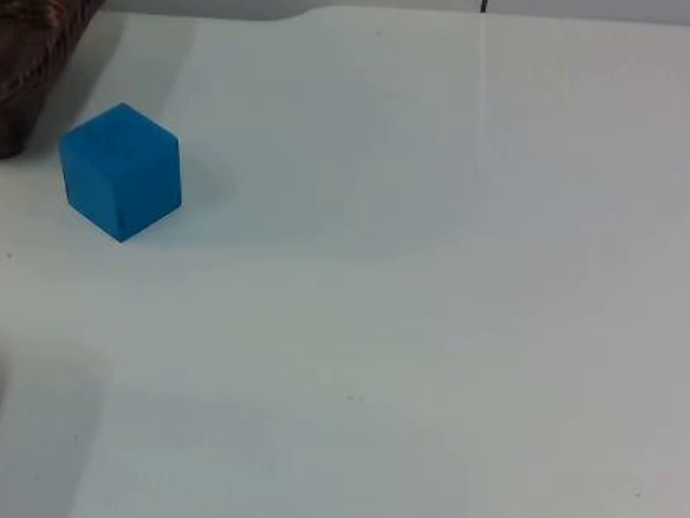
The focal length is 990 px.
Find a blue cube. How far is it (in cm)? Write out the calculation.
Pixel: (123, 170)
Edge pixels: (93, 116), (151, 223)
Span in pixels = sqrt((151 - 93)^2 + (223 - 116)^2) = 122 px
Real span ≈ 6.7 cm
Distance = focal length * real span / span in pixels = 990 * 6.7 / 122 = 54.4 cm
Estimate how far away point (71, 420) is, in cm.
48.9
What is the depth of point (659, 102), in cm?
65.4
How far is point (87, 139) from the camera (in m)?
0.555
